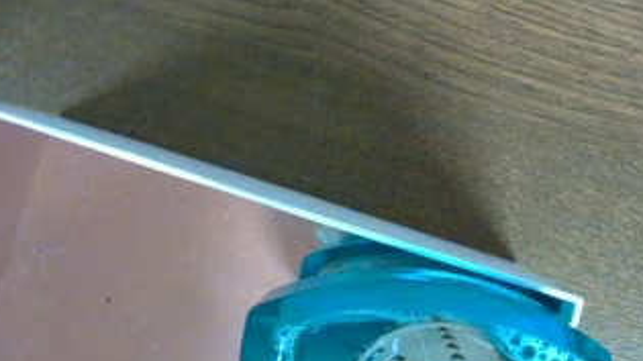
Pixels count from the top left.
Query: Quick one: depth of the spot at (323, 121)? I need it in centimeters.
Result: 26.5
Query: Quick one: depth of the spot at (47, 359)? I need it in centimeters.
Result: 27.4
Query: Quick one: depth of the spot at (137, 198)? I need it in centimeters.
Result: 27.2
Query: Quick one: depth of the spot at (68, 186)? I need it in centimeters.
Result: 27.5
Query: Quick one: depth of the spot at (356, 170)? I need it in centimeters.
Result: 26.3
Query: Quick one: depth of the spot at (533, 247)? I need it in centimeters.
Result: 25.5
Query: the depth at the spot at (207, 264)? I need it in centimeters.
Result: 26.9
